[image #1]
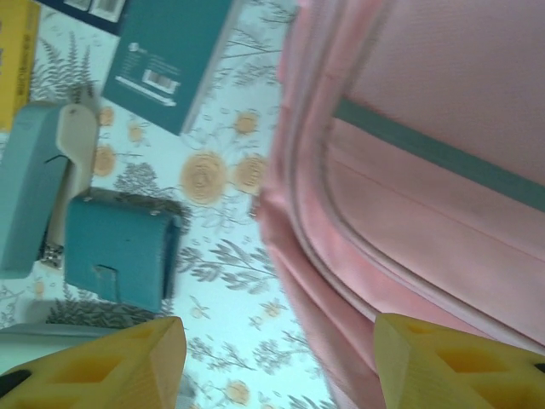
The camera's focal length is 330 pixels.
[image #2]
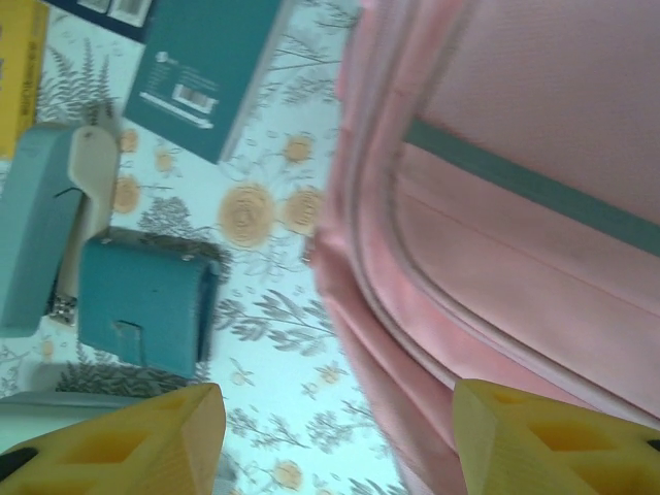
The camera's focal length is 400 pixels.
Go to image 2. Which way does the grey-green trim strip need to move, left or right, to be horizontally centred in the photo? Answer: Left.
